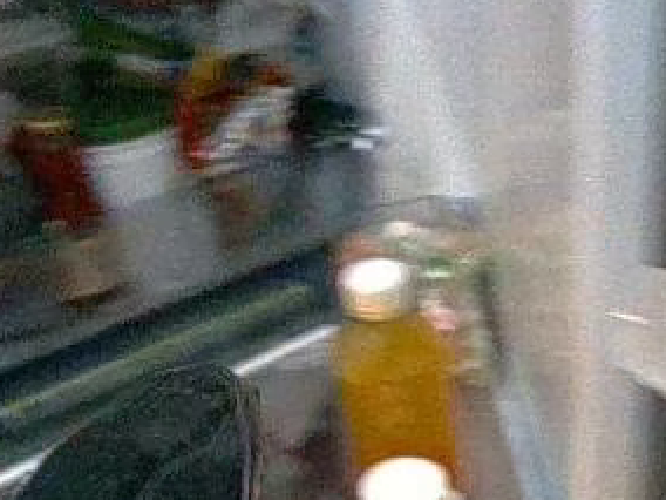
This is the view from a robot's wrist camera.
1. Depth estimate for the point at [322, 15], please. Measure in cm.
It's 90.3 cm away.
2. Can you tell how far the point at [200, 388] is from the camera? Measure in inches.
Its depth is about 3.6 in.
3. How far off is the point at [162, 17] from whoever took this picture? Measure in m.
About 0.920 m.
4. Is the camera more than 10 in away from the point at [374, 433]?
yes
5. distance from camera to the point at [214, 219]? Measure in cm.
That's 88.5 cm.
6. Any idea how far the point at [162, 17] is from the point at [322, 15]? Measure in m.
Straight line: 0.143 m.
